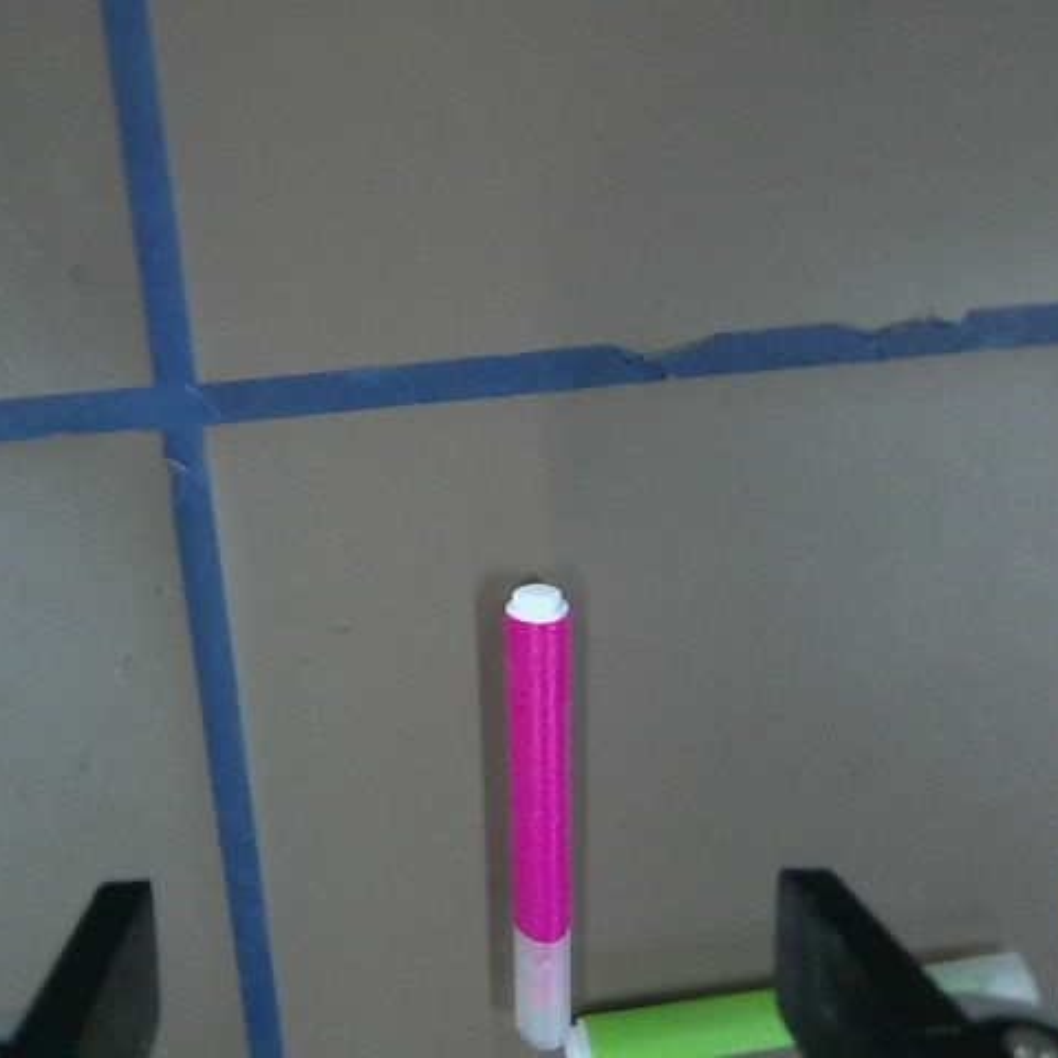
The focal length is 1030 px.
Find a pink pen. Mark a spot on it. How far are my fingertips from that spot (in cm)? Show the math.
Where the fingertips would meet: at (458, 898), depth ~ 16.0 cm
Pink pen: at (538, 616), depth ~ 24.8 cm
Ahead = object depth - fingertip depth = 24.8 - 16.0 = 8.8 cm
Right of the fingertips ~ 2.6 cm
Down from the fingertips ~ -3.7 cm
Distance = sqrt(ahead**2 + right**2 + down**2) = sqrt(8.8**2 + 2.6**2 + (-3.7)**2) = 9.9 cm
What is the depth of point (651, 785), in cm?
27.4
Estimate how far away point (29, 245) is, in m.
0.228
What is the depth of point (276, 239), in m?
0.230
